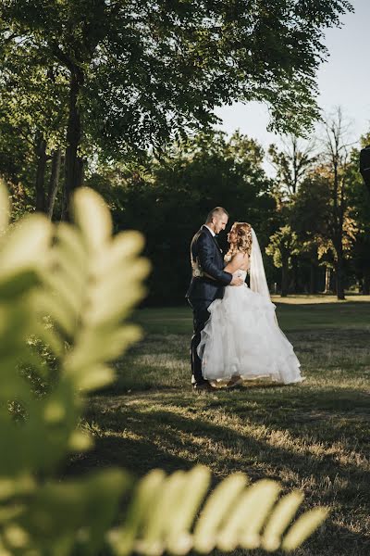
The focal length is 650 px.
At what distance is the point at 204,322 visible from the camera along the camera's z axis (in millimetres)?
10805

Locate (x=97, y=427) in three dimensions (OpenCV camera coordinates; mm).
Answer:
(-985, 1683, 7297)

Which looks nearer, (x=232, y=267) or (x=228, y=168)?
(x=232, y=267)

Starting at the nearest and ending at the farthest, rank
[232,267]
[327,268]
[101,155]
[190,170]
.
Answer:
[232,267] → [101,155] → [190,170] → [327,268]

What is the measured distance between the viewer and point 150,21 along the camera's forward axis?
50.5 ft

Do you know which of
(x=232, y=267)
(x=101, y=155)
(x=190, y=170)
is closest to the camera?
(x=232, y=267)

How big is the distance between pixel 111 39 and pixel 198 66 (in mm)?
2483

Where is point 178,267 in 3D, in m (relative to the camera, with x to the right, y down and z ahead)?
(-0.48, -0.73, 44.38)

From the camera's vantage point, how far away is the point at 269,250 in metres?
66.6

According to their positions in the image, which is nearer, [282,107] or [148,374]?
[148,374]

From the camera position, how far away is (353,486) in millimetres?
5195

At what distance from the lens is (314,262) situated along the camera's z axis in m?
71.8

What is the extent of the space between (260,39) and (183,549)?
50.2 feet

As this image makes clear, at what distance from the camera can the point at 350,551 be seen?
407 cm

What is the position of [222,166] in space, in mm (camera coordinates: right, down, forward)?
(2806, -8349, 48500)

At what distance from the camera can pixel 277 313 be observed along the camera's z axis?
34.7 metres

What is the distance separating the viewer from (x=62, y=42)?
14.2 metres

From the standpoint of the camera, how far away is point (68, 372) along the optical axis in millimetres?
270

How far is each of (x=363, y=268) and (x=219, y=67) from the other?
5242 cm

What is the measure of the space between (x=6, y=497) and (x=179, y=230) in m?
43.7

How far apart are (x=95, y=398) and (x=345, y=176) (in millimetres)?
46525

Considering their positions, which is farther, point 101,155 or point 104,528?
point 101,155

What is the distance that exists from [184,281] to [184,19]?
102 ft
